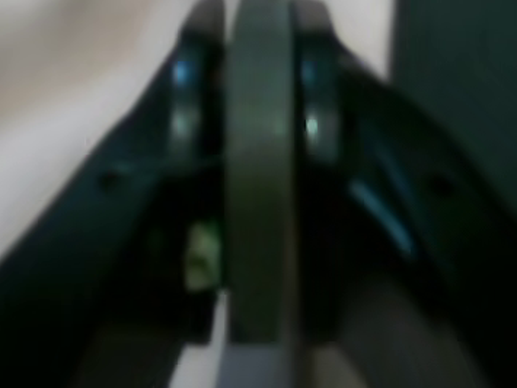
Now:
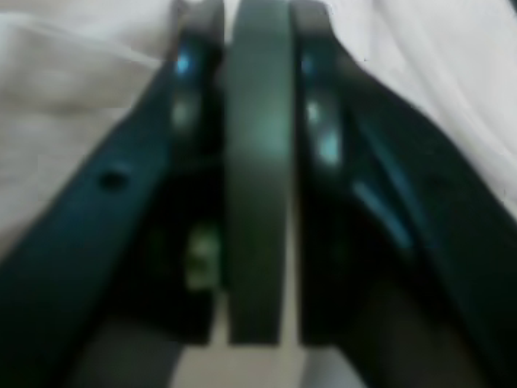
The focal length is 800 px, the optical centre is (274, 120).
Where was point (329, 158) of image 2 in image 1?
moved
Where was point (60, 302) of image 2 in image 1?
on the gripper
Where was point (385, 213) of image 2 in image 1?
on the gripper
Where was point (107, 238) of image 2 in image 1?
on the gripper
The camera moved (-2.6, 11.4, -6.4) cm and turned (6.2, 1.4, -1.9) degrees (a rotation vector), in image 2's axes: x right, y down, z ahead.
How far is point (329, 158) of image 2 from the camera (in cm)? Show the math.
Same point in image 1: it moved, so can't triangulate
Depth ≈ 9.0 cm
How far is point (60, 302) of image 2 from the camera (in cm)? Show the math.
Same point in image 1: it moves with the camera, so can't triangulate
Depth ≈ 6.7 cm
